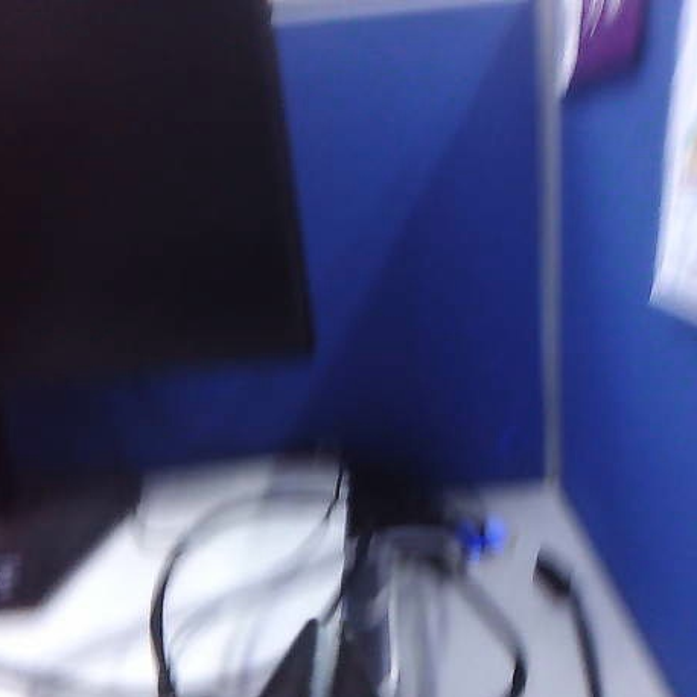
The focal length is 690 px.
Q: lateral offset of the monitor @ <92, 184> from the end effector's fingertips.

7.6 inches to the left.

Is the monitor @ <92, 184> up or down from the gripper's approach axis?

Down.

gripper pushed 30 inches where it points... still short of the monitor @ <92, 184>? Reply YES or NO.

NO.

